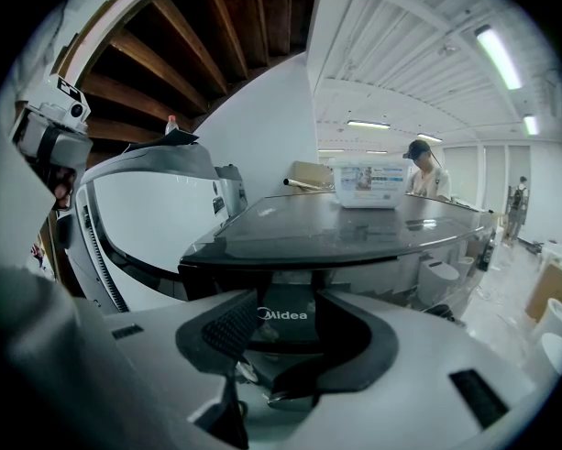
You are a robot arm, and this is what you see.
| range delta the spot at pixel (x=348, y=172) minus the Midea-marked panel @ (x=285, y=314) | 4.6in. |
| range delta the spot at pixel (x=299, y=108) minus the spot at pixel (x=304, y=303) | 43.9in. |
| range delta the spot at pixel (x=236, y=115) minus the spot at pixel (x=247, y=223) | 38.9in. |
